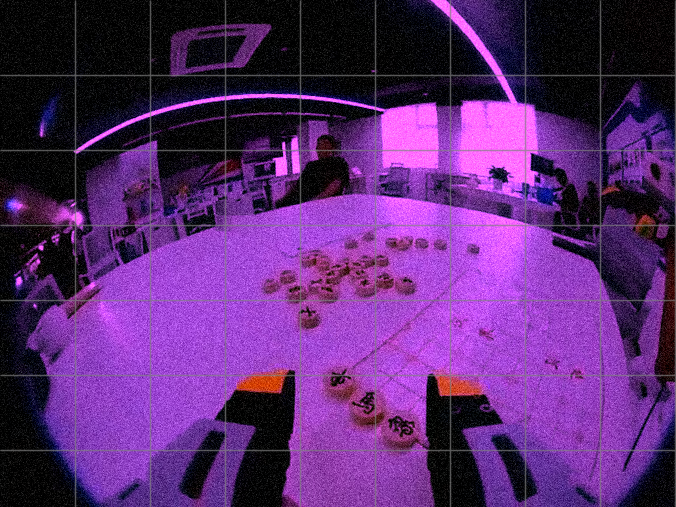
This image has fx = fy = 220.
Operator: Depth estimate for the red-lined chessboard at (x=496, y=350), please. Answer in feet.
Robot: approximately 0.6 feet
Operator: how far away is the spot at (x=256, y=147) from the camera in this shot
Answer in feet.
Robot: approximately 8.4 feet
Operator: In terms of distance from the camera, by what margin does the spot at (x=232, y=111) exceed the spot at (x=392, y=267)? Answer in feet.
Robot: approximately 10.0 feet
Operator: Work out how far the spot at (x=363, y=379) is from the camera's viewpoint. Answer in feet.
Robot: approximately 0.6 feet
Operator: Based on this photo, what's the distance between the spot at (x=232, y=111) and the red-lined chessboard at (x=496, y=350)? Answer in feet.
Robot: approximately 18.4 feet
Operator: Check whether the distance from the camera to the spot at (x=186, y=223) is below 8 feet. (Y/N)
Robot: N
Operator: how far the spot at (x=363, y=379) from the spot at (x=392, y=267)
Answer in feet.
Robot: approximately 0.7 feet
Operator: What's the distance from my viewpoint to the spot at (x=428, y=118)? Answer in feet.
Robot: approximately 13.4 feet
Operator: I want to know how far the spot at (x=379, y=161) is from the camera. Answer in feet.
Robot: approximately 17.6 feet
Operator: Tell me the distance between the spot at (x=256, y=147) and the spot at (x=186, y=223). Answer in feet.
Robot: approximately 8.2 feet
